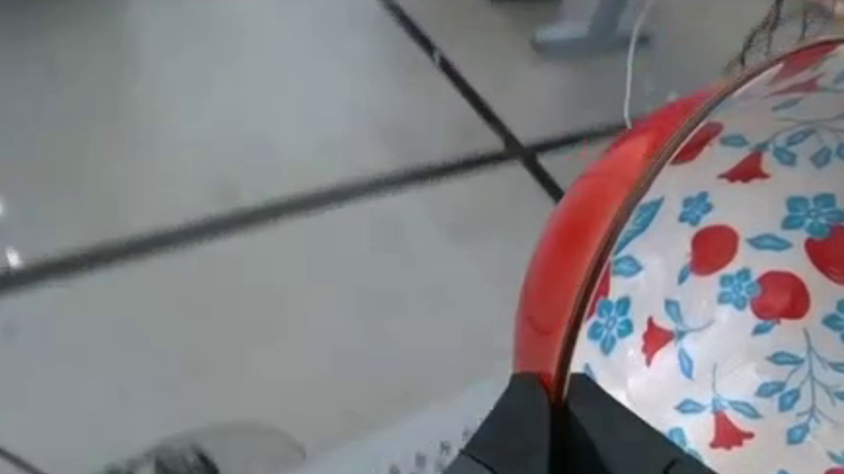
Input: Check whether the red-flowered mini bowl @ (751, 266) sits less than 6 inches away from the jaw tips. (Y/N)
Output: Y
